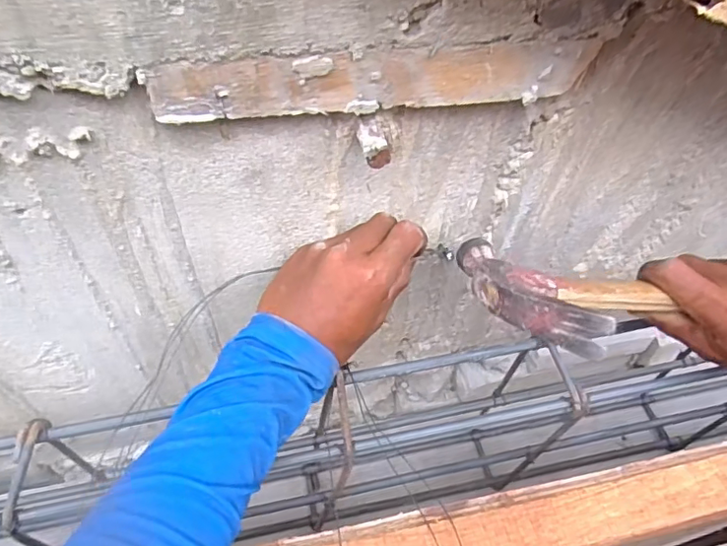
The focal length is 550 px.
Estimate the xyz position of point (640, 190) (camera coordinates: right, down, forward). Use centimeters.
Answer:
(22.1, -6.6, 43.7)

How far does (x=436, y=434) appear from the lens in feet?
2.012

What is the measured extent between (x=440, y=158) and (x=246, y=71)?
5.79 inches

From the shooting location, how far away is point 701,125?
391 millimetres

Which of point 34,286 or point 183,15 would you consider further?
point 34,286

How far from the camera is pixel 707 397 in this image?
675 mm

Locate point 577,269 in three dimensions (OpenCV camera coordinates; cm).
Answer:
(20.3, -0.3, 51.9)

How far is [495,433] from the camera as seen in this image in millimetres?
613

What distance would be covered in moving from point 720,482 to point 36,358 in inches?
18.75

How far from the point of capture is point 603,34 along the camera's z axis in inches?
11.70

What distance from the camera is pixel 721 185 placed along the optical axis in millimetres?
455

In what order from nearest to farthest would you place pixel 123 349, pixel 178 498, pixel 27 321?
1. pixel 178 498
2. pixel 27 321
3. pixel 123 349

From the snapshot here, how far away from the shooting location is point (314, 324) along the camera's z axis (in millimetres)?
345

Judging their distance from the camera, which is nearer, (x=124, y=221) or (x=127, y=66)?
(x=127, y=66)

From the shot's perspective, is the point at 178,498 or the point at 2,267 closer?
the point at 178,498

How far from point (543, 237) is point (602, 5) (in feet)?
0.682

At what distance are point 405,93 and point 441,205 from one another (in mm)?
118

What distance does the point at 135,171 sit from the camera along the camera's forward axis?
0.303m

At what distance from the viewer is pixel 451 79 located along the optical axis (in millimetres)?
299

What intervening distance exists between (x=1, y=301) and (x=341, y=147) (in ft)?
0.779

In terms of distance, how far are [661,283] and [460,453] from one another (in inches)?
12.66

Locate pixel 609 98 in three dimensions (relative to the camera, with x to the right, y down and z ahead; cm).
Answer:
(15.8, -11.2, 35.2)

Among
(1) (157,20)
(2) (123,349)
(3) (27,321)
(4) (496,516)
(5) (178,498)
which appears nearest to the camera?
(1) (157,20)
